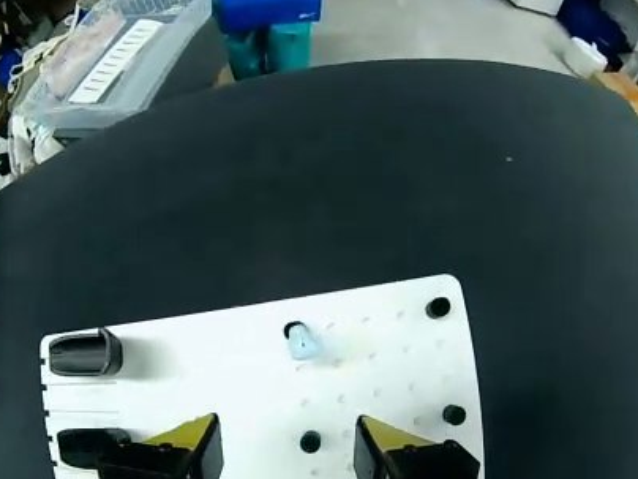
<question>Depth estimate for the spot at pixel column 422, row 396, please.</question>
<answer>Approximately 16.3 centimeters</answer>
<question>For this image, determine the depth of the spot at pixel column 153, row 410.</question>
<answer>Approximately 16.3 centimeters</answer>
<question>Distance of the spot at pixel column 153, row 410 relative to the spot at pixel column 422, row 396?</question>
<answer>Approximately 15.9 centimeters</answer>
<question>whats closer to the camera the spot at pixel column 183, row 204 or the spot at pixel column 217, row 343</question>
<answer>The spot at pixel column 217, row 343</answer>
<question>I'd like the distance from the camera to the spot at pixel column 321, row 261.</question>
<answer>Approximately 20.1 centimeters</answer>
<question>Not the pixel distance, the real one: how far is the spot at pixel column 217, row 343 from the spot at pixel column 321, row 261?</question>
<answer>Approximately 7.9 centimeters</answer>
<question>I want to know how far the spot at pixel column 485, row 263 is from the camera.</question>
<answer>Approximately 19.7 centimeters</answer>
